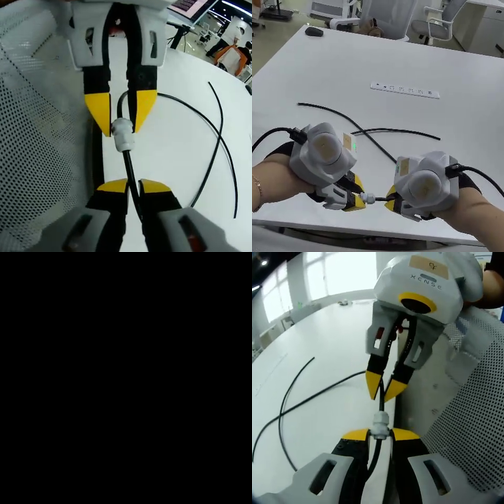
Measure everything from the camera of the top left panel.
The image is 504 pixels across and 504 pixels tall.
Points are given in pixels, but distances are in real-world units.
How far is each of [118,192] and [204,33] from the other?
5.450m

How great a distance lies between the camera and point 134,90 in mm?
107

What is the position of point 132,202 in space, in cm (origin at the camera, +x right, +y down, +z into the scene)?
(0.9, 11.8, 16.6)

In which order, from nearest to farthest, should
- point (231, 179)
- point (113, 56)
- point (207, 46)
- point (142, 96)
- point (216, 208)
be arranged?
point (142, 96), point (216, 208), point (231, 179), point (113, 56), point (207, 46)

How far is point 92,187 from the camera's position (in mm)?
182

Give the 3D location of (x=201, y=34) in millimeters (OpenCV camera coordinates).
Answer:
(2806, -3555, 3108)

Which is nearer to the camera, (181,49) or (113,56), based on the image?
(113,56)

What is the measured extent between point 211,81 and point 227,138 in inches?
10.44

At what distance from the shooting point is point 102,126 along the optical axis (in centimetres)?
10.7

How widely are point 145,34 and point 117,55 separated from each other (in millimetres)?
292

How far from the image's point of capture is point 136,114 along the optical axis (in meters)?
0.112

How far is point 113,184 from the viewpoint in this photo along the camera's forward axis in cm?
8.9

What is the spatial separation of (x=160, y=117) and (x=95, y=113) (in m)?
0.182

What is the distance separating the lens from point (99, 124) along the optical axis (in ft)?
0.346

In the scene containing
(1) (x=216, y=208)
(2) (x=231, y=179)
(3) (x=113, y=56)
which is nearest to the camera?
(1) (x=216, y=208)

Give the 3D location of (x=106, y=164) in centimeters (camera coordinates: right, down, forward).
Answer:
(-3.2, 6.0, 18.9)

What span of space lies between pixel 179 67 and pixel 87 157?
0.411 meters

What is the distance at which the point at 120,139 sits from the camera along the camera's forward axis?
0.109 m

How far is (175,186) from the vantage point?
0.190 metres

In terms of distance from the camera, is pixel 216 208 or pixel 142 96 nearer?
pixel 142 96

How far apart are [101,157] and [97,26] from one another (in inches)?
7.28

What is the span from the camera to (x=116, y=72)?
0.294 meters

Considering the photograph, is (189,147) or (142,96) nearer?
(142,96)
